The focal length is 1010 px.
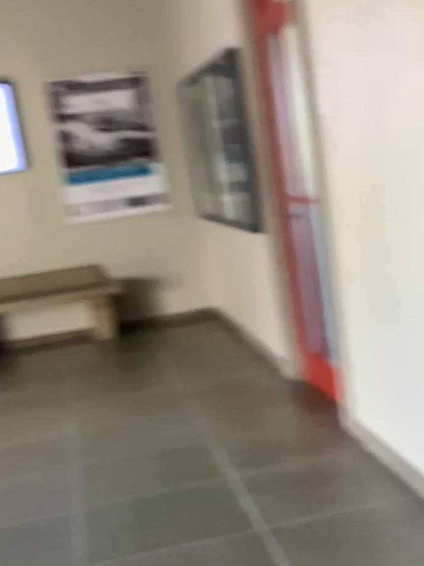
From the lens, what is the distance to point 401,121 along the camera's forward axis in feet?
11.3

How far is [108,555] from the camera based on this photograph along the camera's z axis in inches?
146

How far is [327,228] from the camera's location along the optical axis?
15.2ft

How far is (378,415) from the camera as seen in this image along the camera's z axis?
425cm

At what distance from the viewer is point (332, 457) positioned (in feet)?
14.5
